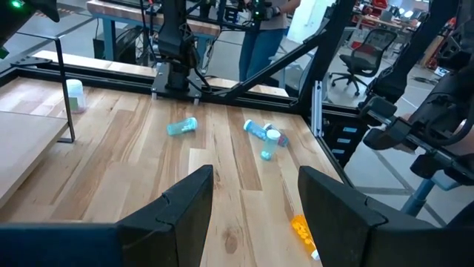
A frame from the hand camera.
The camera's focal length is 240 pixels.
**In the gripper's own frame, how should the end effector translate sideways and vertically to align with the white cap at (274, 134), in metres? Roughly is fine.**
right 0.06 m, down 0.10 m

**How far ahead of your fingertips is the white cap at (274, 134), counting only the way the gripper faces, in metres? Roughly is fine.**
0.35 m

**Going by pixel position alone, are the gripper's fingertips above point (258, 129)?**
no

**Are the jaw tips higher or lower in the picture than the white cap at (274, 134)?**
lower

